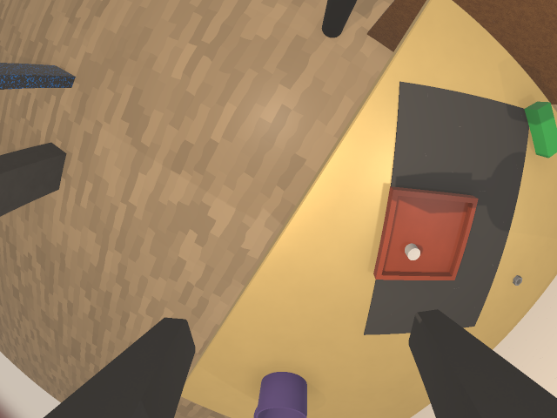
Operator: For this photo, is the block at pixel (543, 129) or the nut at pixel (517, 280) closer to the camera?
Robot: block
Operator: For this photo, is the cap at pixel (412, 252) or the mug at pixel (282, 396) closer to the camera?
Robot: cap
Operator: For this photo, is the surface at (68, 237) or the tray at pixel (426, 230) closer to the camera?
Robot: tray at pixel (426, 230)
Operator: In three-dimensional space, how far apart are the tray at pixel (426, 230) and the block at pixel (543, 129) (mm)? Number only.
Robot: 226
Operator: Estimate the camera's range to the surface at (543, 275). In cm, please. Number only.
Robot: 35.9
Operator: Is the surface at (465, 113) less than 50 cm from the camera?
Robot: yes
